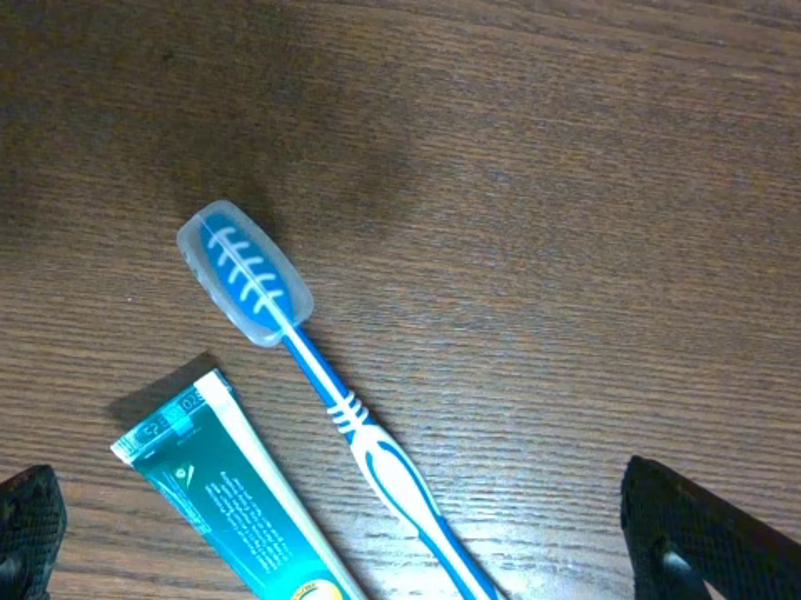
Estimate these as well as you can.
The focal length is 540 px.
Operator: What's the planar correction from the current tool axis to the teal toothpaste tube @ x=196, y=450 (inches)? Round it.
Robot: 1 in left; 1 in down
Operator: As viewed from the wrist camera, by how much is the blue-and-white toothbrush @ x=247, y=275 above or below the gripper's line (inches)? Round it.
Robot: 1 in up
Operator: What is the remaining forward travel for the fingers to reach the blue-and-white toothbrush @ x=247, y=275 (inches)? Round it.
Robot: 2 in
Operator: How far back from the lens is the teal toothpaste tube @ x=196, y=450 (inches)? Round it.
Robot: 6 in
